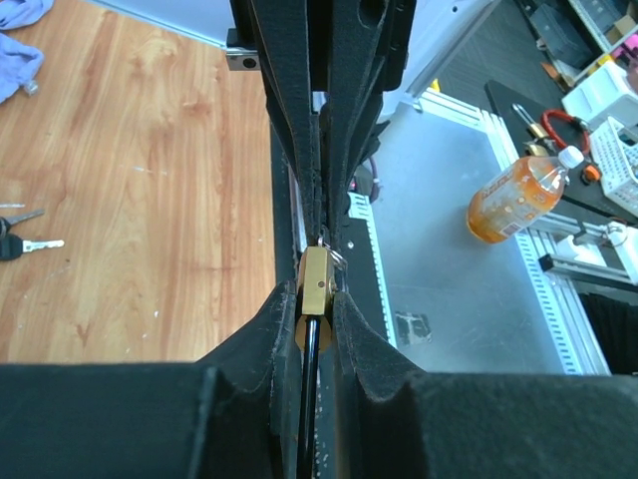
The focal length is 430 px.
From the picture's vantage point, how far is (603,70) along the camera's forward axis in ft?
11.24

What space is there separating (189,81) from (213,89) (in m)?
0.04

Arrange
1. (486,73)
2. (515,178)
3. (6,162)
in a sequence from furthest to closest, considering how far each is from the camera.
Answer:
(486,73), (515,178), (6,162)

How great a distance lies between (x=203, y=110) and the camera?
635 millimetres

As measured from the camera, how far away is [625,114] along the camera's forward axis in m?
3.29

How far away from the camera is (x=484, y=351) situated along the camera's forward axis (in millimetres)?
641

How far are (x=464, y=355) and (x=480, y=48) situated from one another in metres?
3.72

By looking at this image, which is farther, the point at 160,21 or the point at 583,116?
the point at 583,116

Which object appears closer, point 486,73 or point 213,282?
point 213,282

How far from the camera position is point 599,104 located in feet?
10.94

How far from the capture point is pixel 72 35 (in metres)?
0.59

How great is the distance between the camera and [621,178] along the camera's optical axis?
3.786 feet

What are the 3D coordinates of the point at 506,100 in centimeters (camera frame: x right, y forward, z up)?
(52.1, 119.5, 38.6)

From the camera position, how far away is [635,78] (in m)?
3.36

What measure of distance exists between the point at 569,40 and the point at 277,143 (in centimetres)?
475.2

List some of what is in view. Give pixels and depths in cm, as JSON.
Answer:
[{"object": "padlock", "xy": [315, 282], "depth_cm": 13.7}]

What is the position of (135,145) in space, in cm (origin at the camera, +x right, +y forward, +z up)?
(-23.5, 54.7, 12.0)

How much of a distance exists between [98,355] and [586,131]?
57.63 inches
